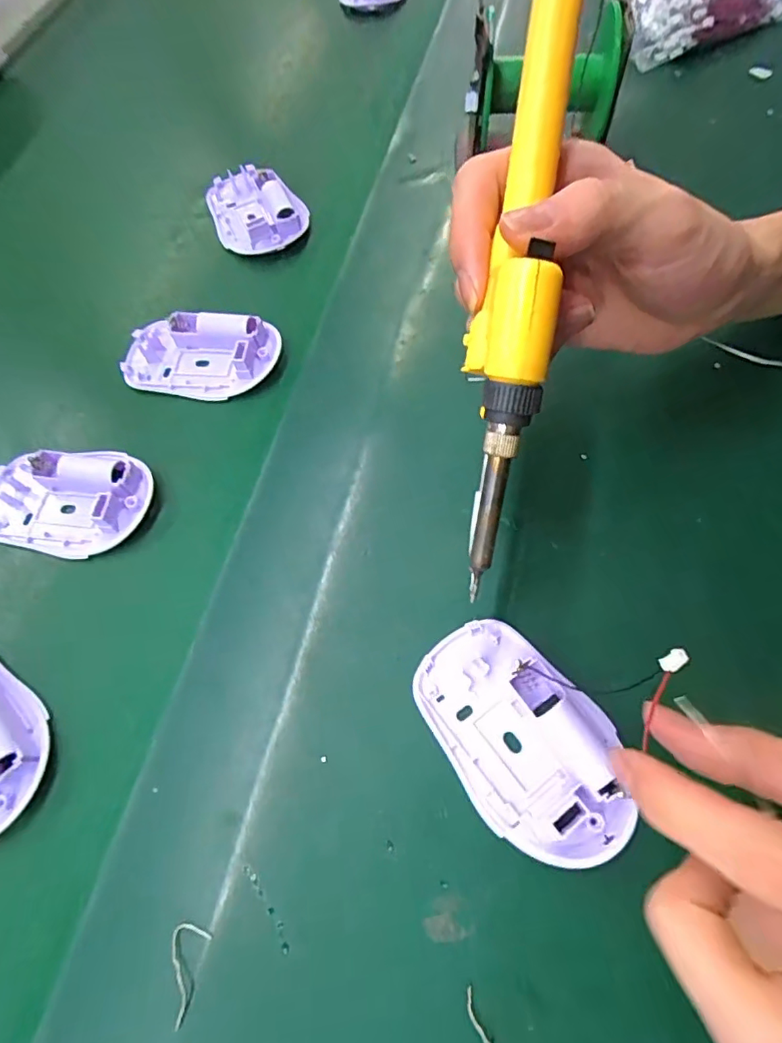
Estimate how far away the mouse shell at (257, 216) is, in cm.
38.1
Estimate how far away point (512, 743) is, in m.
0.211
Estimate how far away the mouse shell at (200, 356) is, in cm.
32.0
